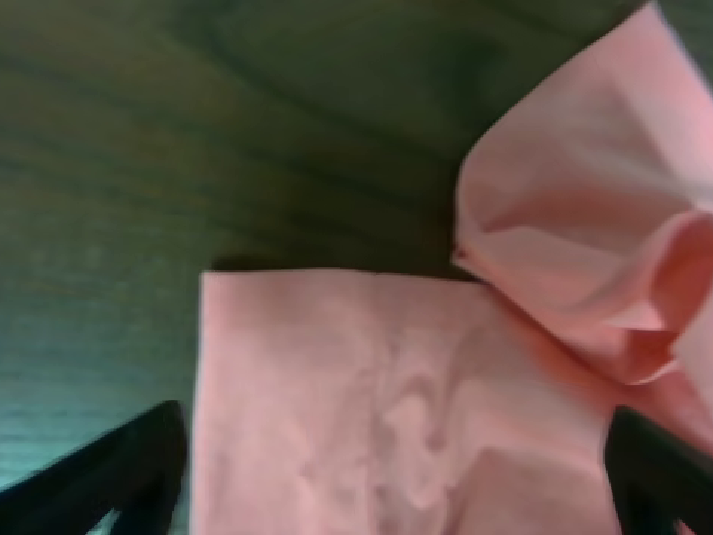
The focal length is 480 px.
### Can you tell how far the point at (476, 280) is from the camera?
I'd say 18.8 cm.

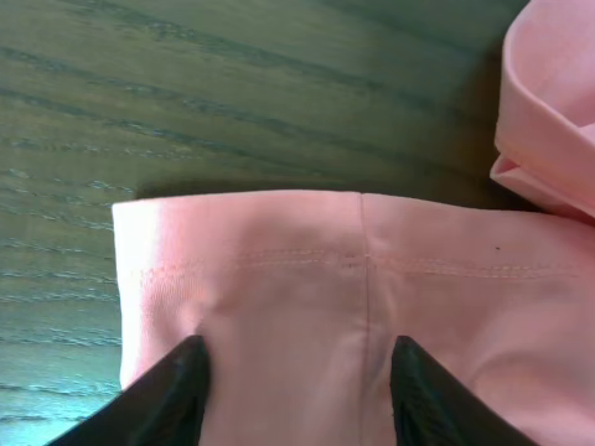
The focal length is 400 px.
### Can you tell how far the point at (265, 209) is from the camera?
I'd say 10.3 cm.

